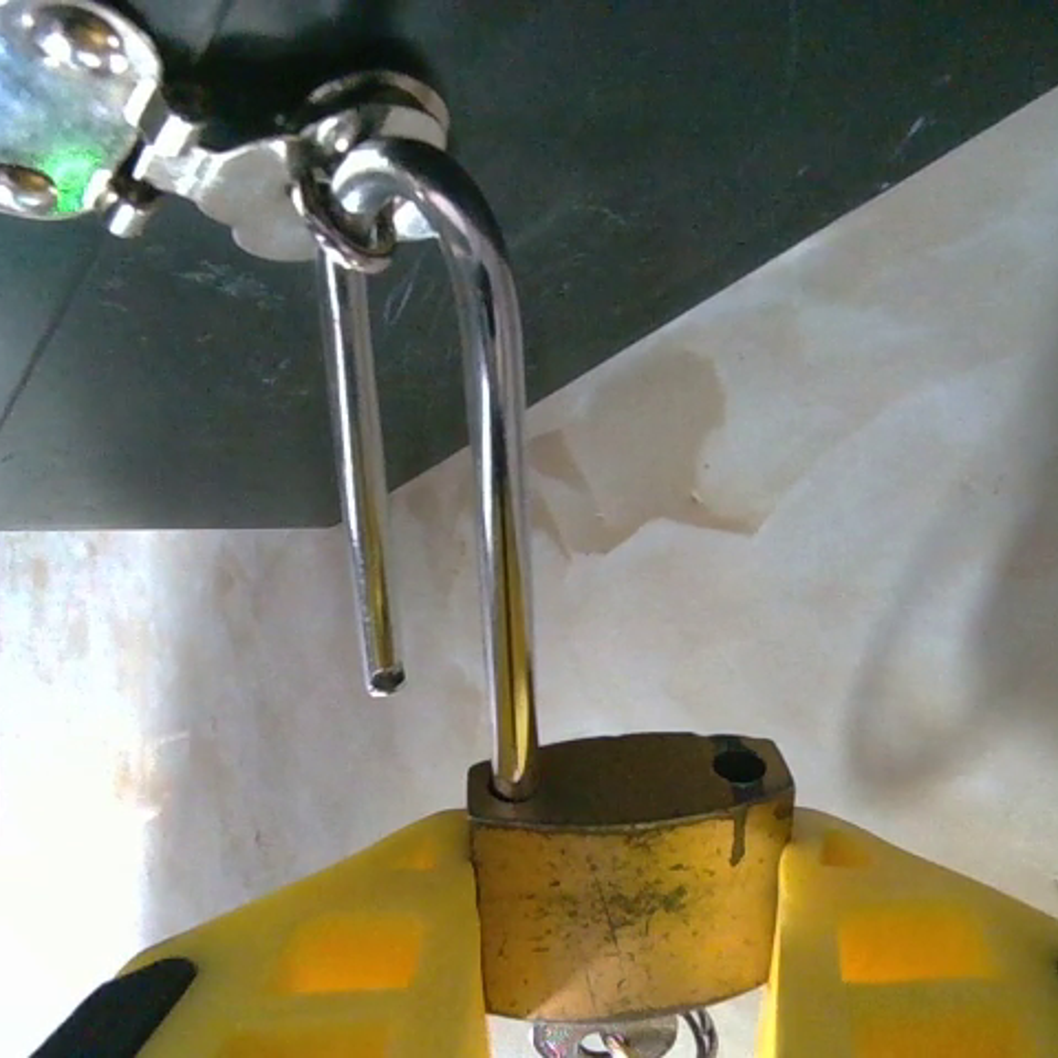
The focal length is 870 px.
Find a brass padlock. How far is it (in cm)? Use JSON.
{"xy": [627, 882], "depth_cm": 7.6}
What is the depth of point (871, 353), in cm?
9.9
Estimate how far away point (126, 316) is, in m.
0.091
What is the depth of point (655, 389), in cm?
12.3
